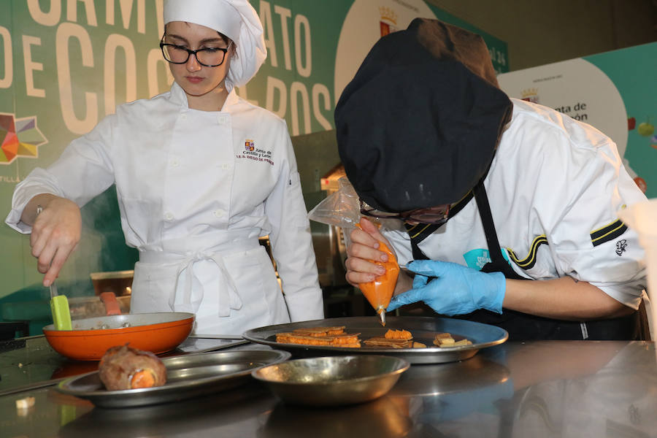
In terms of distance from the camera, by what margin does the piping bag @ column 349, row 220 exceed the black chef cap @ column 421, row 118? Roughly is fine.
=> 0.4 m
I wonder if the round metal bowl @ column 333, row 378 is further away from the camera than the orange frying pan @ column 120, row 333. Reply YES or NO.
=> NO
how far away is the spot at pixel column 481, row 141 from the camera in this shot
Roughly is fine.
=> 1.5 m
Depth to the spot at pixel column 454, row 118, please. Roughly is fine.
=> 1.5 m
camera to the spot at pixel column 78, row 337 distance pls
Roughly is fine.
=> 1.6 m
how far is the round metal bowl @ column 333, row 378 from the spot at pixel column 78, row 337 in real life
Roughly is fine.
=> 0.5 m
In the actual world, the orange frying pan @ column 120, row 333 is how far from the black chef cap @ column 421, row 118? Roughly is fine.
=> 0.6 m
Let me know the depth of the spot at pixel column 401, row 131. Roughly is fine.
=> 1.5 m
